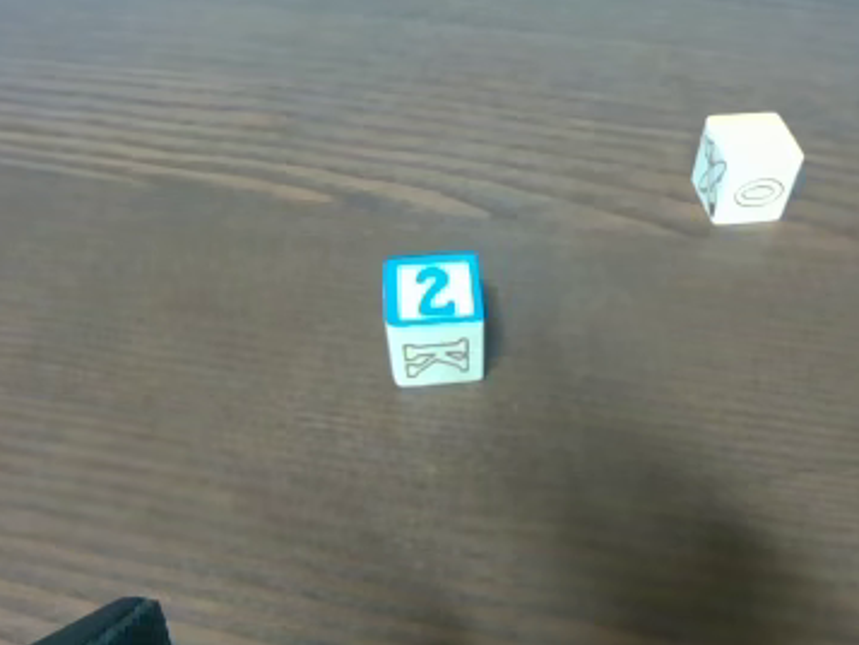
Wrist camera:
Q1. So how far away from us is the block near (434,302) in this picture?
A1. 237 mm

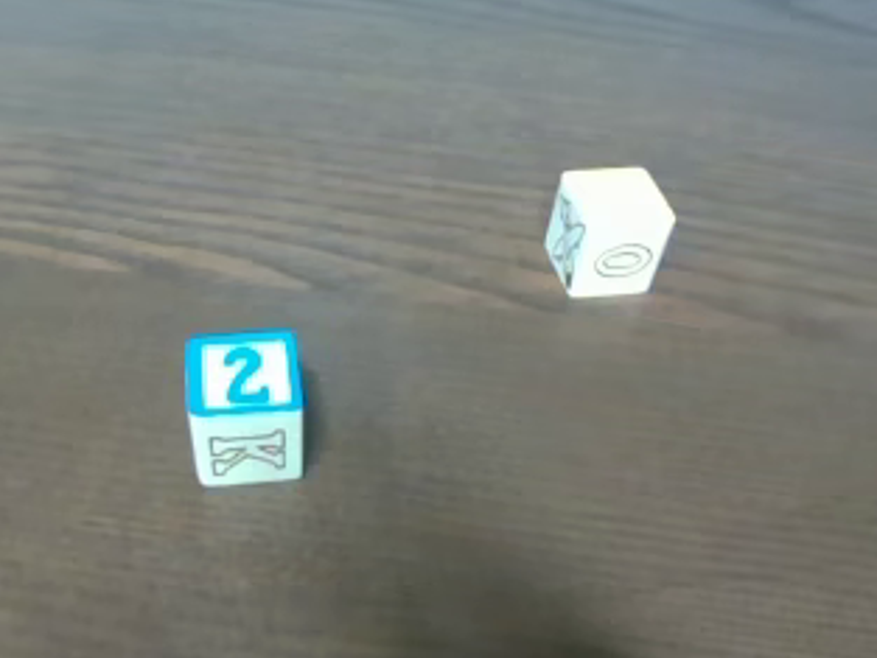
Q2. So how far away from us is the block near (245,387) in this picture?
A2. 237 mm

